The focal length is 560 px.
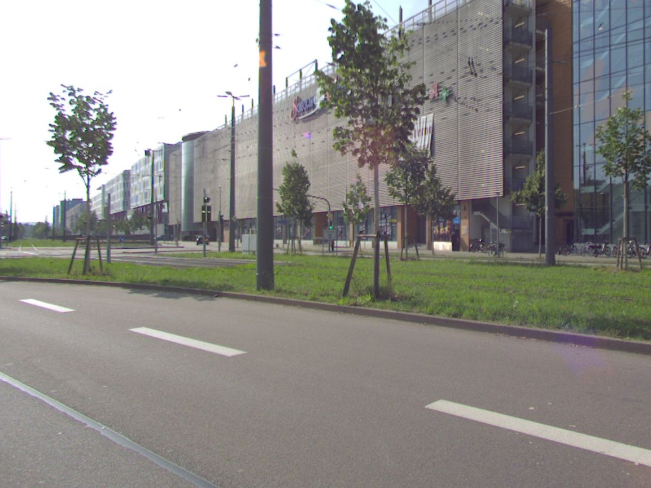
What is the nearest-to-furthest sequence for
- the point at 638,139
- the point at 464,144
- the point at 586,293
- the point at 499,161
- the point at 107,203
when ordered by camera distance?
the point at 586,293 → the point at 638,139 → the point at 107,203 → the point at 499,161 → the point at 464,144

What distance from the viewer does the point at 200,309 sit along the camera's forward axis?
11.1 metres

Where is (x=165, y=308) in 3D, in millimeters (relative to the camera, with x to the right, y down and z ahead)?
(-3006, 1200, 11423)

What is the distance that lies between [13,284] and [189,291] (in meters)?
7.36

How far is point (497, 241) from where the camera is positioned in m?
47.8

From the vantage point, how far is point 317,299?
11.2m

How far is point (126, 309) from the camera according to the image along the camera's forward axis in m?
11.6

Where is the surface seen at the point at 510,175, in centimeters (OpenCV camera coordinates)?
(1604, -575, 4689)

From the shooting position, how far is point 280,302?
1123 centimetres

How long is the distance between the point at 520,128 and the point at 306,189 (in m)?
21.9

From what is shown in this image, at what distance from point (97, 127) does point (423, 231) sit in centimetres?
4371

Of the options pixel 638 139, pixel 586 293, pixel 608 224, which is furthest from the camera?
pixel 608 224

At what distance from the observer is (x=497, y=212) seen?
48090mm

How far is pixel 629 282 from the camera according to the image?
15.7 meters

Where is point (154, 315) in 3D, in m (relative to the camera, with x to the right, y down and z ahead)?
(-2.98, 1.23, 10.64)

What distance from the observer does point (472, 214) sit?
49.6 metres

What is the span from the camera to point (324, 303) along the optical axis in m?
10.7

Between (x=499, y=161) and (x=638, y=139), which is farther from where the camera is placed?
(x=499, y=161)

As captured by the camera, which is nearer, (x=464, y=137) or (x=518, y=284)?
(x=518, y=284)

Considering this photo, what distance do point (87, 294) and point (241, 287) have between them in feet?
11.7

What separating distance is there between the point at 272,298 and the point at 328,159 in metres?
63.4

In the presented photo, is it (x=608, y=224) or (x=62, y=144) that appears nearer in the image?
(x=62, y=144)

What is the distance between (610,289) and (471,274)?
6.69 metres
